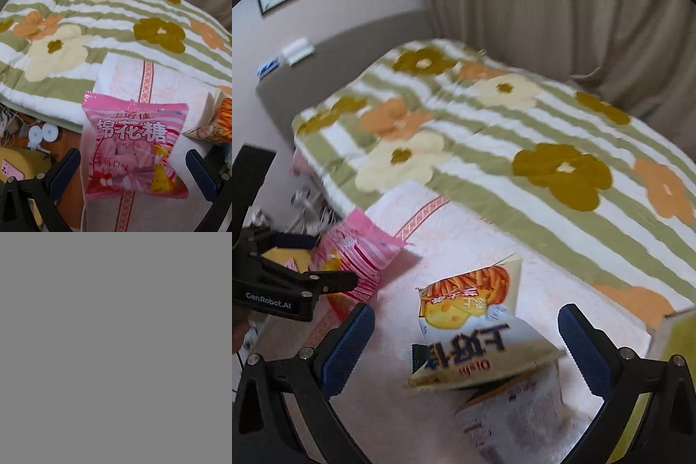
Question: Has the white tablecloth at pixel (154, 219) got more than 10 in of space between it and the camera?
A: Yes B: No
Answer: B

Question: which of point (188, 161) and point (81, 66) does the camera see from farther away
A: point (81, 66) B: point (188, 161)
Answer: A

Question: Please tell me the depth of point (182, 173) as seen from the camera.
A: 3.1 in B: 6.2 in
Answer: B

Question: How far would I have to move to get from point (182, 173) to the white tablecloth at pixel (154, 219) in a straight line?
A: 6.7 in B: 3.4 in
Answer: B

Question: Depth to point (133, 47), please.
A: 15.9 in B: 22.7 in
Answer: A

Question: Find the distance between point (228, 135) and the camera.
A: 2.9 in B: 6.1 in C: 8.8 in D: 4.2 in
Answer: D

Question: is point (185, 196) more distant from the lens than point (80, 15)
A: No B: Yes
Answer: A

